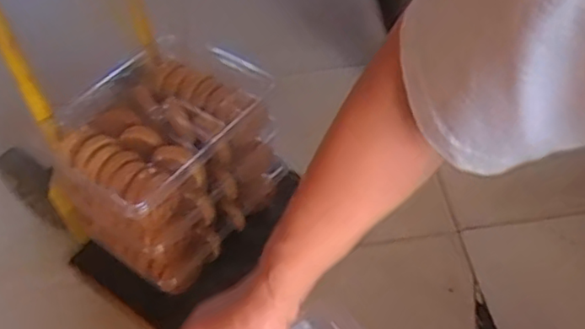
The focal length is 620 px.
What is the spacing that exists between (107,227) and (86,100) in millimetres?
256

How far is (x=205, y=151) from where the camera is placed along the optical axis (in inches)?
42.47

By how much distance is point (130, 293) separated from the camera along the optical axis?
140.1 centimetres

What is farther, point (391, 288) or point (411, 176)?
point (391, 288)

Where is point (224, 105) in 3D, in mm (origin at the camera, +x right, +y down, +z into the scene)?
(-131, -115, 1205)

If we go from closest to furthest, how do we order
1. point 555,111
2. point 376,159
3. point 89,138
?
point 555,111
point 376,159
point 89,138

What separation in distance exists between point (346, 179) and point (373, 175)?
0.065 feet

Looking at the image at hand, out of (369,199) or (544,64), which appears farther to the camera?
(369,199)

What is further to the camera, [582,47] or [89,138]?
[89,138]

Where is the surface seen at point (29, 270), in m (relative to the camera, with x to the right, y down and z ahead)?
(-0.597, 0.240, 1.409)

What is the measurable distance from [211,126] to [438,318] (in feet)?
2.02

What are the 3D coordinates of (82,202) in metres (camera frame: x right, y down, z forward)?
(-0.418, 0.076, 1.236)

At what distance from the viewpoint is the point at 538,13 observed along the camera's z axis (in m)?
0.26

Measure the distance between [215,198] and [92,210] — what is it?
0.26 m

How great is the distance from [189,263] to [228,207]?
0.14 metres

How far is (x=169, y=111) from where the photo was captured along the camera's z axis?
1.20 meters

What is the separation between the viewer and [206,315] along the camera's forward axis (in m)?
0.49

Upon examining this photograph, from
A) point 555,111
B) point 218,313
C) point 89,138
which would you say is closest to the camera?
point 555,111

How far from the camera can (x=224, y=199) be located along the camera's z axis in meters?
1.28

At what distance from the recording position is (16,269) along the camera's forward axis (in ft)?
4.58

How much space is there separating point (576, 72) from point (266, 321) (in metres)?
0.29

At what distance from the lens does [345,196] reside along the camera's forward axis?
17.33 inches

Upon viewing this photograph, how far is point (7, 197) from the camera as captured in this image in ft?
5.83
